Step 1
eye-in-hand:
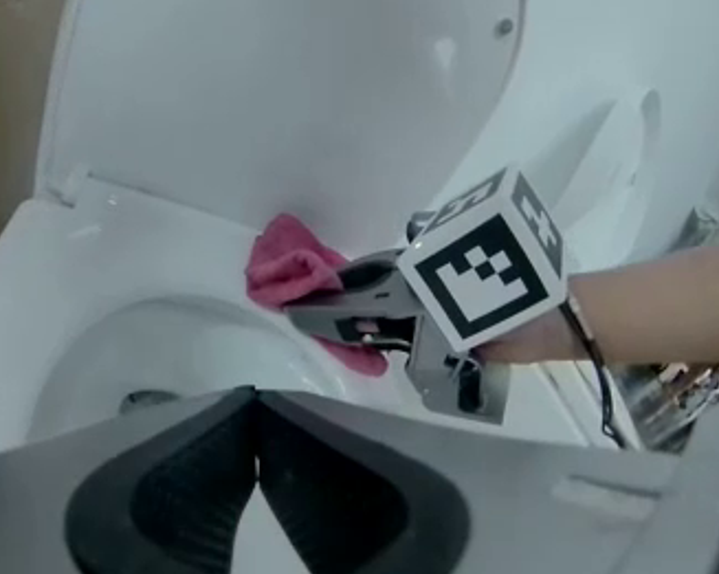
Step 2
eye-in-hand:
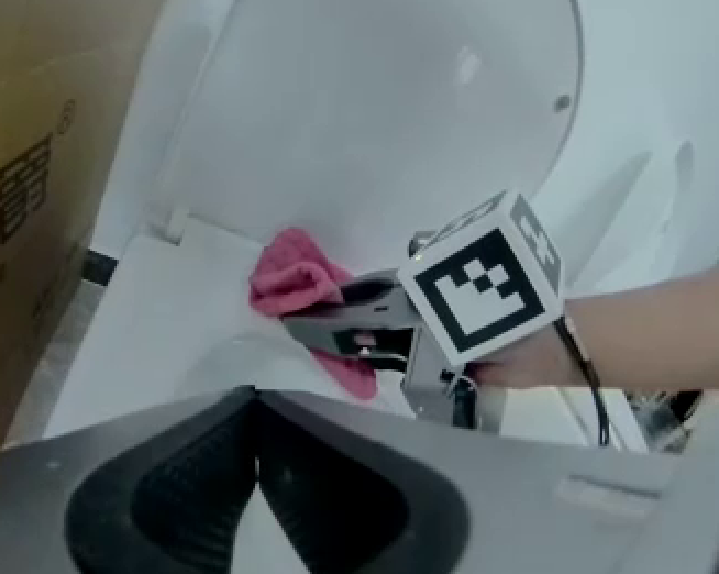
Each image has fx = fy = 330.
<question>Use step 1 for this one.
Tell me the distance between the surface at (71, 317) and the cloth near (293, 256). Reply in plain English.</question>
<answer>Going straight from the surface at (71, 317) to the cloth near (293, 256) covers 16.5 cm.</answer>
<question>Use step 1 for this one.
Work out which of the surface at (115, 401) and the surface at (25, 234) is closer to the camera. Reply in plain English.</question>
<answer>Between the surface at (115, 401) and the surface at (25, 234), the one that comes first in depth is the surface at (25, 234).</answer>
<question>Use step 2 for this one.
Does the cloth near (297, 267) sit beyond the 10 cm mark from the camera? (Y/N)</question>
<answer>Y</answer>
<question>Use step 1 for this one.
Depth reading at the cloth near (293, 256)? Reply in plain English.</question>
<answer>Seen from the camera, the cloth near (293, 256) lies at a depth of 25.2 cm.</answer>
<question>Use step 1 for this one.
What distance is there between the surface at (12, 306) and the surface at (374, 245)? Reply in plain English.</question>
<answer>The distance from the surface at (12, 306) to the surface at (374, 245) is 33.6 cm.</answer>
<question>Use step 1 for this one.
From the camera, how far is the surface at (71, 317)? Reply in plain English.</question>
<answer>The surface at (71, 317) is at a depth of 15.5 cm.</answer>
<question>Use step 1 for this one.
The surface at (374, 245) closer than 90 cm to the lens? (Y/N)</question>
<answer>Y</answer>
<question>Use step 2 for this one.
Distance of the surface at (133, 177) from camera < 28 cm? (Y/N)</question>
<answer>N</answer>
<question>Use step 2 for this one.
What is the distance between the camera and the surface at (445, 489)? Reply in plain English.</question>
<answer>From the look of it, the surface at (445, 489) is 6.0 cm from the camera.</answer>
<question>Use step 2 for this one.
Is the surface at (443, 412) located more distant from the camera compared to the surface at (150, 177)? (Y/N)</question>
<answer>N</answer>
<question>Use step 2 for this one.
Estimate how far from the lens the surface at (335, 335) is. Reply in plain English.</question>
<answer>The surface at (335, 335) sits 24.4 cm from the camera.</answer>
